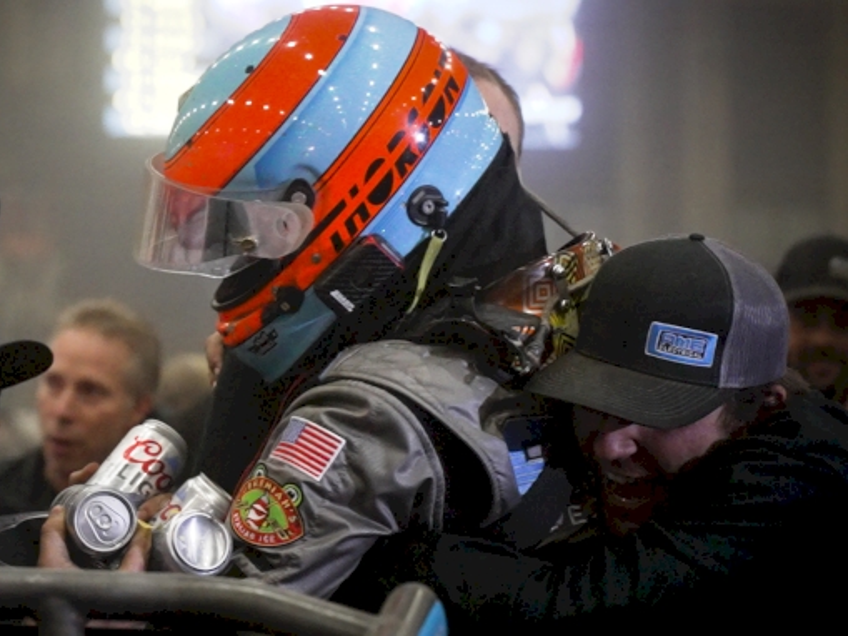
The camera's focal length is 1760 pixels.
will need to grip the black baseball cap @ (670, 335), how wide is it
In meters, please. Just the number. 0.14
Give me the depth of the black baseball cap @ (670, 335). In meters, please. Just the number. 1.40
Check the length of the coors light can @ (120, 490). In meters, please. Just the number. 0.14
